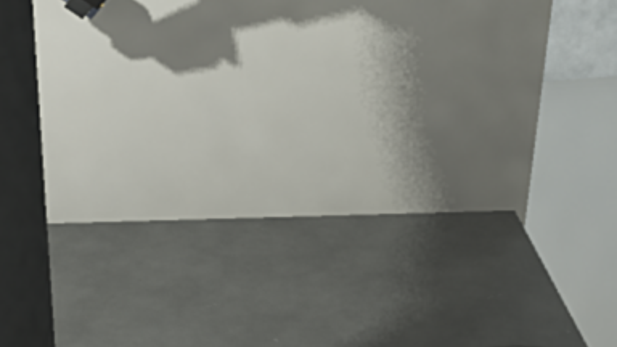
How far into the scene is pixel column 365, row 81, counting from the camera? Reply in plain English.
106.1 cm from the camera.

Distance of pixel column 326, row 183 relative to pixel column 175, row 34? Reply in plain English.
Around 20.2 cm.

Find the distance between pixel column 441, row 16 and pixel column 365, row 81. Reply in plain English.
Just about 8.6 cm.

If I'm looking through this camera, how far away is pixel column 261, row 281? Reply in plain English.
Close to 101.9 cm.

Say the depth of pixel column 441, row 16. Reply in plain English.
It's 104.0 cm away.

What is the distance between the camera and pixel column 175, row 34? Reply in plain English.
I'd estimate 102.0 cm.

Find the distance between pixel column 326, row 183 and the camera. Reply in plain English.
I'd estimate 110.6 cm.

